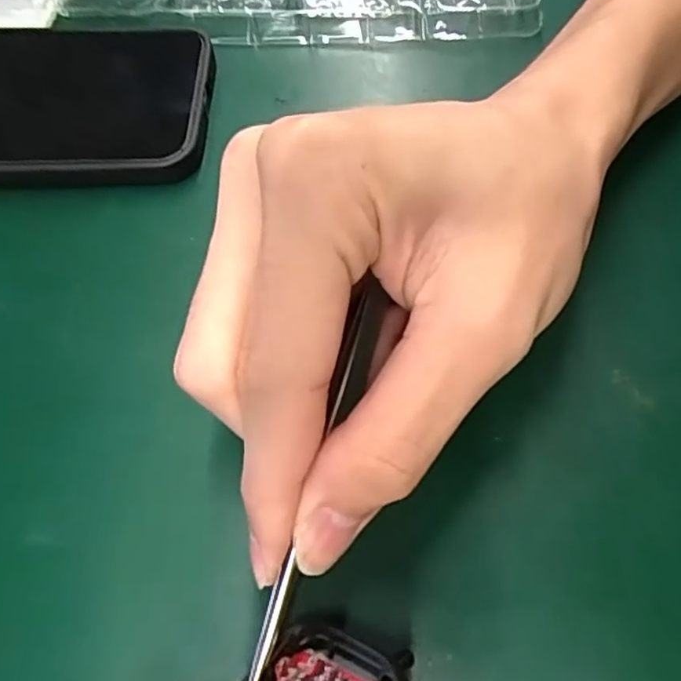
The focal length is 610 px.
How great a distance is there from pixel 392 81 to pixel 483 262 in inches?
5.74

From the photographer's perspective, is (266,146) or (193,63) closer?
(266,146)

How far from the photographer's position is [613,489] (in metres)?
0.171

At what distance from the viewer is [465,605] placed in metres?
0.162

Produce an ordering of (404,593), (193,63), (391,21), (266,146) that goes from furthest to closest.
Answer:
(391,21) → (193,63) → (404,593) → (266,146)

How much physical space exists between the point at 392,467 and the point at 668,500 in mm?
90

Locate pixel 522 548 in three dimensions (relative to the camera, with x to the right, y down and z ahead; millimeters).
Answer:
(50, 55, 167)

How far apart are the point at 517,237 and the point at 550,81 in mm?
64

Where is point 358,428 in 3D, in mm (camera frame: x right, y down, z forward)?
(5, 19, 137)

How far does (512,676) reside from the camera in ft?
0.501

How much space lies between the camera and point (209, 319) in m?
0.141

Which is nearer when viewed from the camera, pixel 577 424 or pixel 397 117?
pixel 397 117

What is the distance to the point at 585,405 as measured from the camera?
0.180 meters

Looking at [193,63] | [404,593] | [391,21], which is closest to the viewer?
[404,593]

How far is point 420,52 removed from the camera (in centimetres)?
25.5

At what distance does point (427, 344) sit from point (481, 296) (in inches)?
0.63

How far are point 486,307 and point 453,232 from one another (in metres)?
0.019

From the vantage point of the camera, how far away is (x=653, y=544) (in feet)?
0.540

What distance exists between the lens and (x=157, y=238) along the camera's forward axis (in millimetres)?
220

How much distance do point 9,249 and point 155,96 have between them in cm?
7.5

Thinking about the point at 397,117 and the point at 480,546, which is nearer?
the point at 397,117

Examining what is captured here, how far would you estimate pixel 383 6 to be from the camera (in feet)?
0.866

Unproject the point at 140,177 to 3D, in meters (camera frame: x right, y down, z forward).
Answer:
(-0.072, -0.060, 0.224)
